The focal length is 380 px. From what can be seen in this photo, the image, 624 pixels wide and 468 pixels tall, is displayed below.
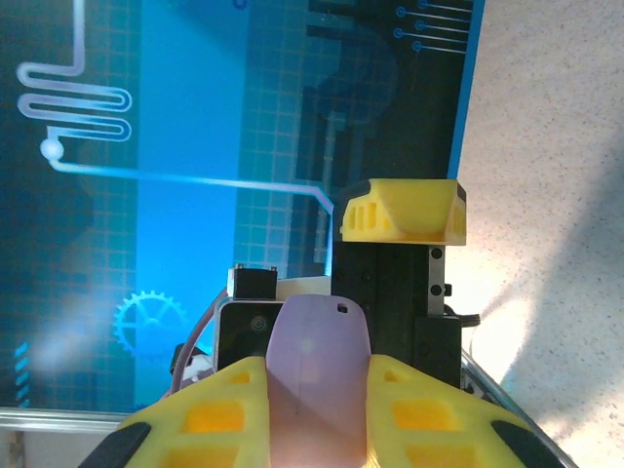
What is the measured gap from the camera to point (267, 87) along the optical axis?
71.7 cm

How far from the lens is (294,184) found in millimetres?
752

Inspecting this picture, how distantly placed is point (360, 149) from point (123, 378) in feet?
2.257

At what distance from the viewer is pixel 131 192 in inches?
29.03

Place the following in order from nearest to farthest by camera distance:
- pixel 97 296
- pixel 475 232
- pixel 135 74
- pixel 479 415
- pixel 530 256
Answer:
pixel 479 415, pixel 530 256, pixel 475 232, pixel 135 74, pixel 97 296

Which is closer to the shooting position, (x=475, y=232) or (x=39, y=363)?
(x=475, y=232)

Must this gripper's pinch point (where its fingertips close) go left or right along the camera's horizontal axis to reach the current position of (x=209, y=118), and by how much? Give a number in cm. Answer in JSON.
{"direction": "left", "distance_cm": 19.9}

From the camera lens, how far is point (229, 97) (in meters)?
0.716

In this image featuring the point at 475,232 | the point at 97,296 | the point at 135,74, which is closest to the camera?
the point at 475,232

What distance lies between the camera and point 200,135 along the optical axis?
2.380ft

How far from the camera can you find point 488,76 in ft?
2.010

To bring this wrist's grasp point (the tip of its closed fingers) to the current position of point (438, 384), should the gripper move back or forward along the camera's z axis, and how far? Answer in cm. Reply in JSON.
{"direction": "back", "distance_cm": 1.7}

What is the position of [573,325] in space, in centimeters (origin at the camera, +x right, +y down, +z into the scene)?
(26.9, 9.0, 39.1)

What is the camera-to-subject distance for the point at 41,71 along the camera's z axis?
689 mm

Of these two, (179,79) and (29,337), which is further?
(29,337)

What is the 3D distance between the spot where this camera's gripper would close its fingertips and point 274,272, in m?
0.120

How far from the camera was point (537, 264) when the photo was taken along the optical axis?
456 millimetres

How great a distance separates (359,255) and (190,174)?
611 millimetres

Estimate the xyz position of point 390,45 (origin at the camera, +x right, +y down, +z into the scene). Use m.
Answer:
(0.145, -0.363, 0.715)

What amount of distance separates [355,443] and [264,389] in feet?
0.070

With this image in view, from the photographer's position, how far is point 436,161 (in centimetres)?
76.1

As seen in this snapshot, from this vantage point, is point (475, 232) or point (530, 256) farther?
point (475, 232)

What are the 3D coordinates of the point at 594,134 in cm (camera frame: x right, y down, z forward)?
(28.7, -10.6, 38.6)

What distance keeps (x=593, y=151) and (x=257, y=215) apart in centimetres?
54.6

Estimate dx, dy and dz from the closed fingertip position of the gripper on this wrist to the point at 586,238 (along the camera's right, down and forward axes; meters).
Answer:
(0.276, -0.034, 0.291)

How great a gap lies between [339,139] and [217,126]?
234 mm

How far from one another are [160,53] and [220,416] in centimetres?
77.5
